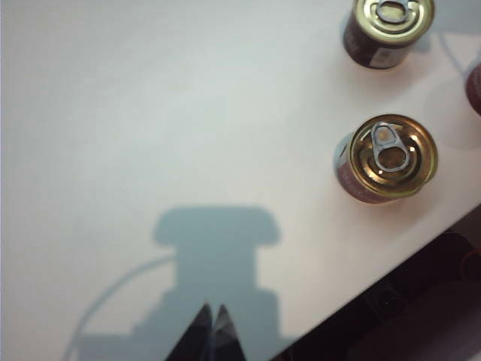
Operator question: is the top can at x=398, y=22 to the gripper's left in this view? Yes or no? Answer: No.
Estimate the distance between the camera and the top can at x=398, y=22. Use millimeters. Answer: Around 228 millimetres.
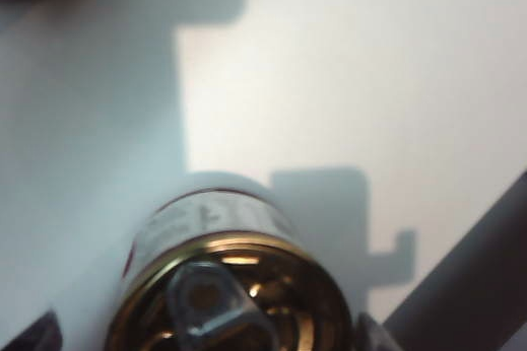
Estimate the distance between the camera and the can at x=227, y=306. Use millimeters. Answer: Around 94 millimetres.
